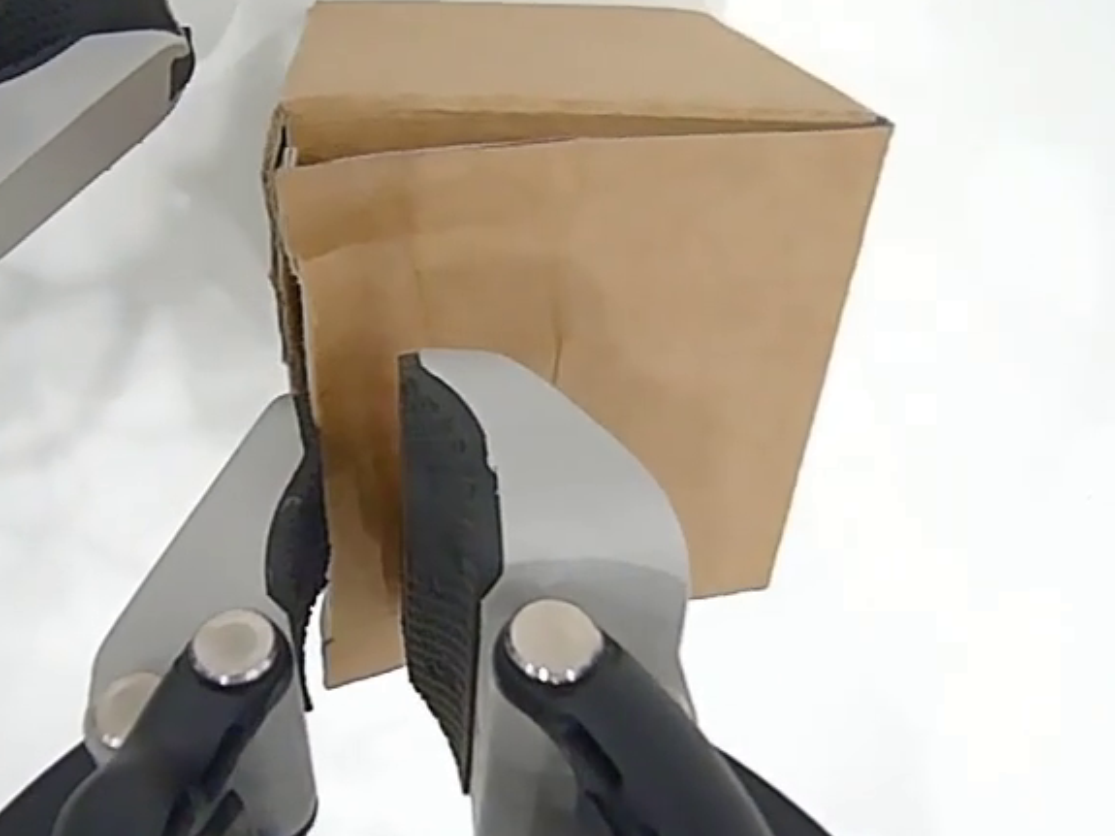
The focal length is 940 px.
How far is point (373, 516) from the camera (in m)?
0.13
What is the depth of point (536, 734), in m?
0.08
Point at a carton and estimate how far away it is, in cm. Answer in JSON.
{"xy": [615, 264], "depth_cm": 12.3}
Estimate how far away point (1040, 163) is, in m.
0.20
